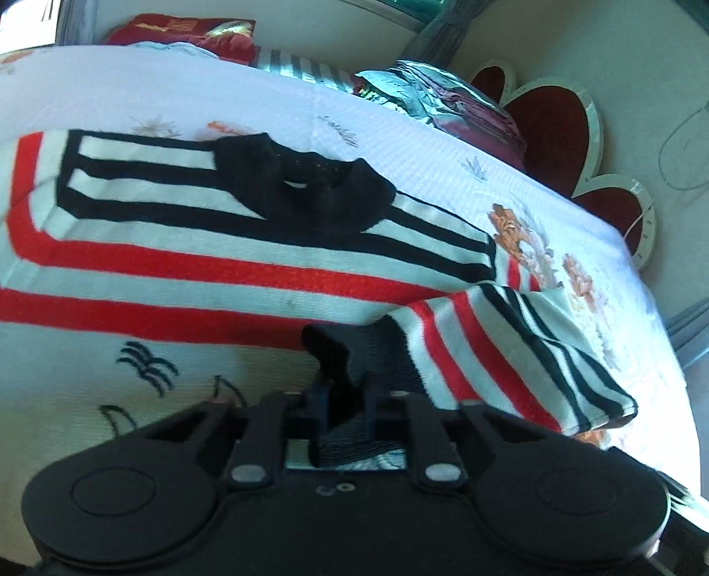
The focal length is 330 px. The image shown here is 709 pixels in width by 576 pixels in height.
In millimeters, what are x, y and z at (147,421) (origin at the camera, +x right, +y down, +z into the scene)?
(-83, 51, 115)

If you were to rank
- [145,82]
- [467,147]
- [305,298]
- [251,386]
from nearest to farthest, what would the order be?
[251,386] < [305,298] < [145,82] < [467,147]

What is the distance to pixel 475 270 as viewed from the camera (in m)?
0.275

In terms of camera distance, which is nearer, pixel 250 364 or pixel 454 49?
pixel 250 364

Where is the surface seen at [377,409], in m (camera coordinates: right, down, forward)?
(0.010, 0.035, 0.102)

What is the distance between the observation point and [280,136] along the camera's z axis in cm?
27.5

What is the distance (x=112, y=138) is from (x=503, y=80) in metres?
1.888

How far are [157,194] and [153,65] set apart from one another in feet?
0.849

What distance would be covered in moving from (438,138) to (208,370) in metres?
0.465

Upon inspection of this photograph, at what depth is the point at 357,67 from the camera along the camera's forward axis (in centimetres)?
147.7

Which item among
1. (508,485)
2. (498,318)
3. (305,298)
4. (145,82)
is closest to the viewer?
(508,485)

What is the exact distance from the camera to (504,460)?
0.060 m

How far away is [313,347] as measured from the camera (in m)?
0.158

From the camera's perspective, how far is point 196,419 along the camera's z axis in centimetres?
8.4

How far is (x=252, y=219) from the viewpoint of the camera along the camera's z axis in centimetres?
20.1

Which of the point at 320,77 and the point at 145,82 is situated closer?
the point at 145,82

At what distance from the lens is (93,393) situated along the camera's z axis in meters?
0.108

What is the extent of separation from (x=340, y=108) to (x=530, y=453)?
414 mm

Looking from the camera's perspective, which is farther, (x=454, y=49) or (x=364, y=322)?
(x=454, y=49)

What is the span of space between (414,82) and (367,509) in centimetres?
128.8

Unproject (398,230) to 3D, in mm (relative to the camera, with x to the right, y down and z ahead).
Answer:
(42, -57, 261)

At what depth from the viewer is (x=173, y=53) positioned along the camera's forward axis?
0.991 feet

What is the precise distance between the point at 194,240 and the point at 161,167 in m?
0.073
